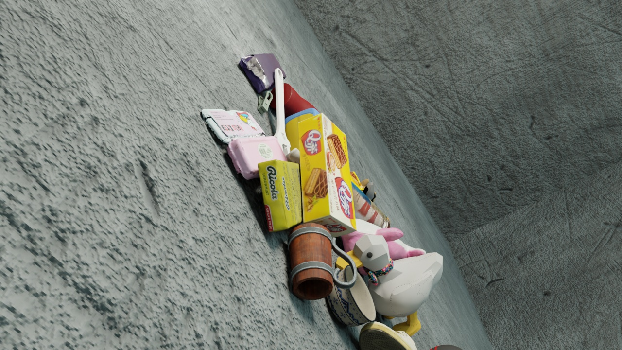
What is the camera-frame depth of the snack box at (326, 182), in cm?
90.0
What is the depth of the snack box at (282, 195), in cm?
83.7
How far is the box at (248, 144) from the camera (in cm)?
85.9
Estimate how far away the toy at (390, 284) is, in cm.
103.4
